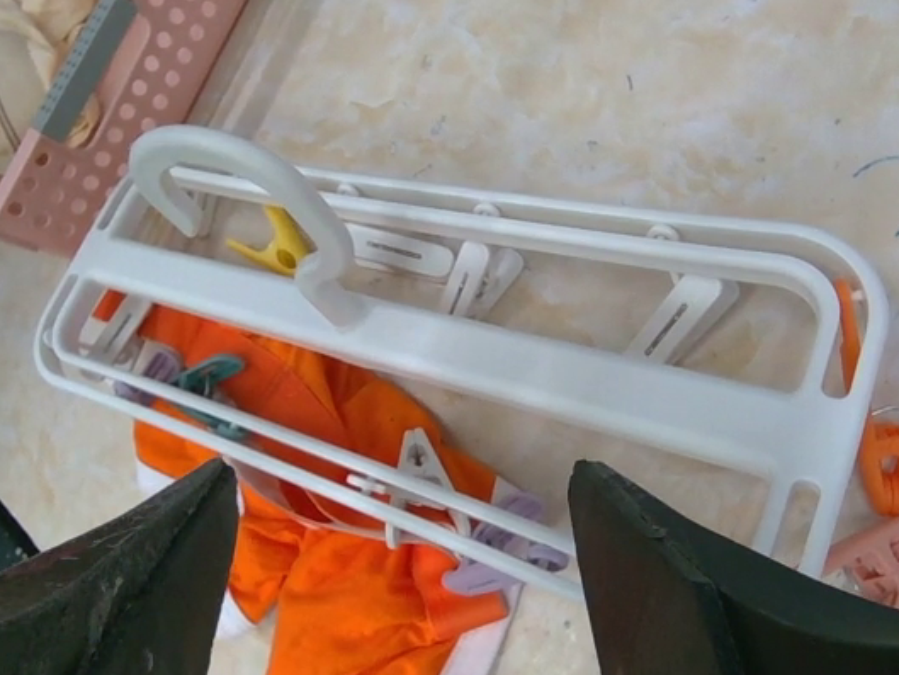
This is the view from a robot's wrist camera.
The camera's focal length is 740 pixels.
Prompt: Is the glossy orange clothespin at (896, 448) inside a full-height crop that spans from the image's right edge to the gripper?
Response: Yes.

Prompt: Cropping in from just one edge, from which edge, top or bottom, would the glossy orange clothespin at (896, 448) survive longer than the lilac plastic clothespin at (461, 584)?
Response: Bottom.

Prompt: When pixel columns are numbered from the left, which object has the smaller column index, the lilac plastic clothespin at (461, 584) or the glossy orange clothespin at (896, 448)?
Response: The lilac plastic clothespin.

